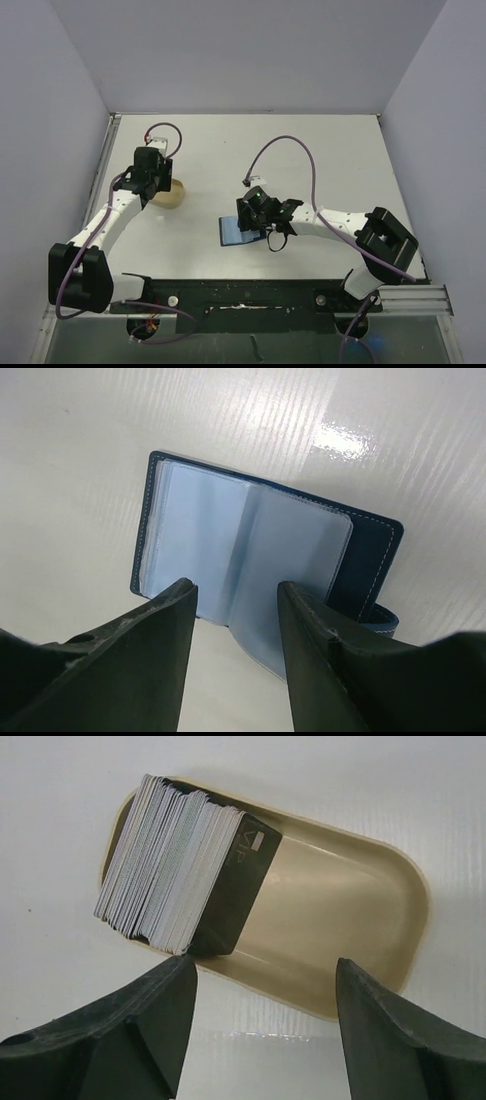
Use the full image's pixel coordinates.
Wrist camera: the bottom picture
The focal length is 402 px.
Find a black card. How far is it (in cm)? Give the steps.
Location: (241, 884)
Endpoints: (205, 958), (263, 824)
Size in the image = sqrt((263 - 205)^2 + (958 - 824)^2) = 146 px
Actual size ≈ 8.2 cm
Depth = focal length * actual size / size in the image = 402 * 8.2 / 146 = 22.6 cm
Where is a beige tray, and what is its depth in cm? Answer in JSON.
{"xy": [344, 905], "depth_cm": 25.0}
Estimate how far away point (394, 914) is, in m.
0.245
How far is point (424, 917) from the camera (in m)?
0.245
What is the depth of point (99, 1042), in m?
0.072
